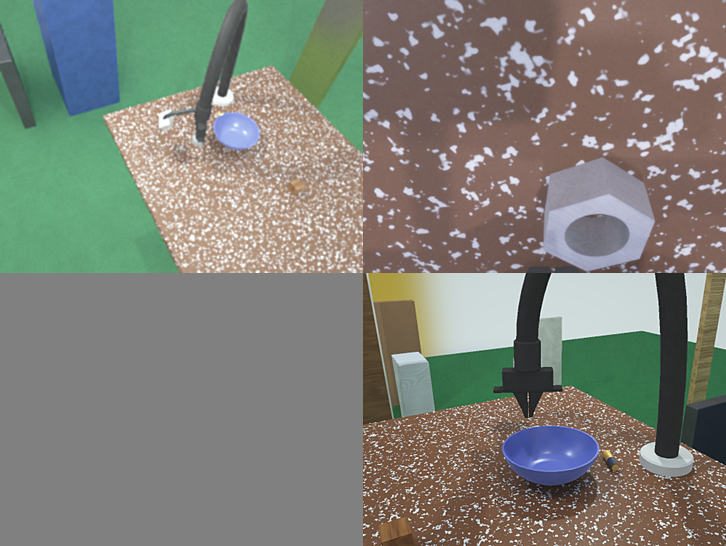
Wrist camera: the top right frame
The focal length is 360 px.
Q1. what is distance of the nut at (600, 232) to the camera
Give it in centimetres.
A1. 15.3 centimetres

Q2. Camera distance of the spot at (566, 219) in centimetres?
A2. 13.2 centimetres

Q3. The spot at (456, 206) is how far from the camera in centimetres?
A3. 15.9 centimetres

